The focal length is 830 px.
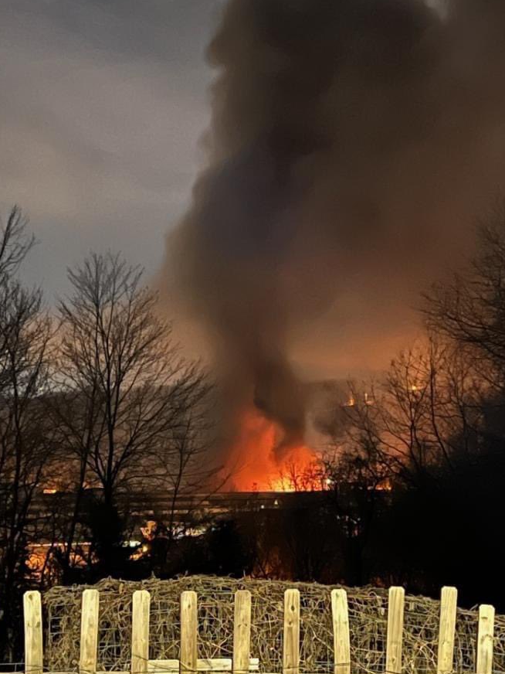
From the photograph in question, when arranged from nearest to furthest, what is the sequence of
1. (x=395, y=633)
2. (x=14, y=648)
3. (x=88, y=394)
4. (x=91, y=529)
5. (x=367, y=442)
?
(x=395, y=633), (x=14, y=648), (x=91, y=529), (x=88, y=394), (x=367, y=442)

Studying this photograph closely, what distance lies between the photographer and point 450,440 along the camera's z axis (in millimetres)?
42379

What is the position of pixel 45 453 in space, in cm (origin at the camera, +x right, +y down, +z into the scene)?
(-836, 469, 3332)

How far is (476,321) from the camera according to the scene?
3569 centimetres

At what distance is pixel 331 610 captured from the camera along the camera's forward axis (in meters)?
7.67

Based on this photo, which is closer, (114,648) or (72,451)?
(114,648)

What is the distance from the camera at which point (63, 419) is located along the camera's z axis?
35.6m

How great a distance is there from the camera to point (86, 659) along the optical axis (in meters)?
6.94

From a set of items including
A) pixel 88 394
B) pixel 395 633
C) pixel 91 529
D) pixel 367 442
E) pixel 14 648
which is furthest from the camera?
pixel 367 442

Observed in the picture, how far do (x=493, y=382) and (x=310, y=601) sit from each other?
28.8m

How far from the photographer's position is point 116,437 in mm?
39115

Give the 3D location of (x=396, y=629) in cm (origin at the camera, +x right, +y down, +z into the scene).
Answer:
(124, 252, 715)

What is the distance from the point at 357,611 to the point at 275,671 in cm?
101

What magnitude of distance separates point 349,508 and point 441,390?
8.38 meters

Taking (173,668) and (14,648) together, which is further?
(14,648)

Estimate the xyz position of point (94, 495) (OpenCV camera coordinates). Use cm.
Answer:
(-690, 693, 3611)

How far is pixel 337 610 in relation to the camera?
22.7ft

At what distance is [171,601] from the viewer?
8.67 m

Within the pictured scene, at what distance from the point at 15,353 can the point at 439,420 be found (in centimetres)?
2370

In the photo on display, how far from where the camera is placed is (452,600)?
7199mm

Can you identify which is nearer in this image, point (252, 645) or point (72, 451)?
point (252, 645)

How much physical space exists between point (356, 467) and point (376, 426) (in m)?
4.05

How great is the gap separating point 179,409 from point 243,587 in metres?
32.5
